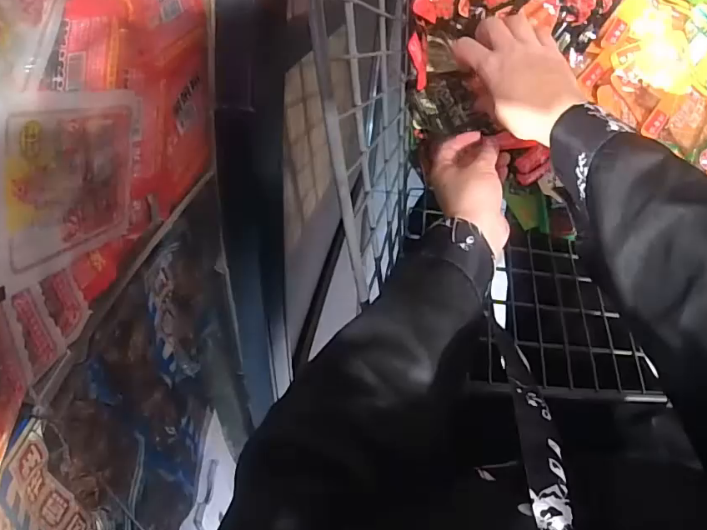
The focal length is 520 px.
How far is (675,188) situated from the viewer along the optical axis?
267 millimetres

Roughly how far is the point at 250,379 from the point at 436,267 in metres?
0.193

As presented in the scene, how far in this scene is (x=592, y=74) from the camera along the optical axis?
0.434 meters

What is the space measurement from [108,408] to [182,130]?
0.150 metres

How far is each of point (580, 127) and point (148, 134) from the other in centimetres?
27.9

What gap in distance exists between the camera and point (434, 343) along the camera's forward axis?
1.080 ft

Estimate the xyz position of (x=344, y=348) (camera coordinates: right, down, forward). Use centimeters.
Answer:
(-0.6, 5.4, 33.1)

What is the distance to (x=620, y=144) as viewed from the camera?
31.0 centimetres

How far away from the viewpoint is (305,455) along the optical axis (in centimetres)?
27.9

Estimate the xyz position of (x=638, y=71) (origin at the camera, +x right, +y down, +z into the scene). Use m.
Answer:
(0.261, -0.194, 0.414)

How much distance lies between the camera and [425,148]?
21.17 inches

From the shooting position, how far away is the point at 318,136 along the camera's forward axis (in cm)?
56.0

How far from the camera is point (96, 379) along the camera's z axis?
0.764ft

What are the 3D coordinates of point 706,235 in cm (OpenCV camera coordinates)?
(20.0, -2.2, 24.5)

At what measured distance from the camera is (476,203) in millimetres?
399

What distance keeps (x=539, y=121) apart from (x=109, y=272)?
307mm
